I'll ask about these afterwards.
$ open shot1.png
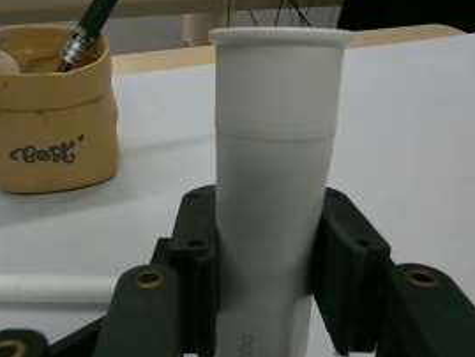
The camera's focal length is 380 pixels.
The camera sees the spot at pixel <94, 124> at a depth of 20.9 cm.
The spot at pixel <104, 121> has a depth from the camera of 21.4 cm.
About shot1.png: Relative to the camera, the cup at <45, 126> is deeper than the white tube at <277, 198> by 11.8 cm.
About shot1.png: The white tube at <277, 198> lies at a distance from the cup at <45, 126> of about 16.2 cm.
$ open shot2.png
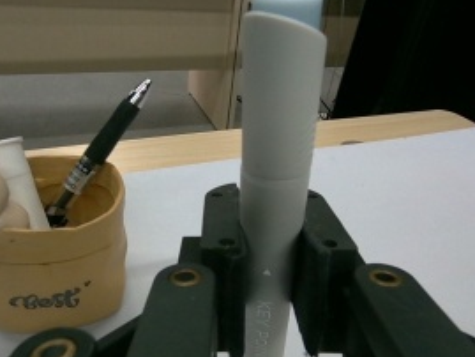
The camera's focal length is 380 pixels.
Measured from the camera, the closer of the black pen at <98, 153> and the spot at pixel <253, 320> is the spot at pixel <253, 320>.
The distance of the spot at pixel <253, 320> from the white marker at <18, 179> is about 14.2 cm.
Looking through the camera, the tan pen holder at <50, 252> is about 17.2 cm away.
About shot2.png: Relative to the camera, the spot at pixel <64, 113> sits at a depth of 186.4 cm.
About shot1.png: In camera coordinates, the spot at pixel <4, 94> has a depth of 18.0 cm.
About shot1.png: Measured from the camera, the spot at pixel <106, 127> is 21.7 cm away.
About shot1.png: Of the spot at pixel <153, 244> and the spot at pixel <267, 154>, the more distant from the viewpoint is the spot at pixel <153, 244>.
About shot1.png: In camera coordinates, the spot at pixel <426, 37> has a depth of 56.3 cm.
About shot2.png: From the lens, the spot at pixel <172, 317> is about 6.0 cm away.
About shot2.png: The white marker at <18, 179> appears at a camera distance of 18.0 cm.
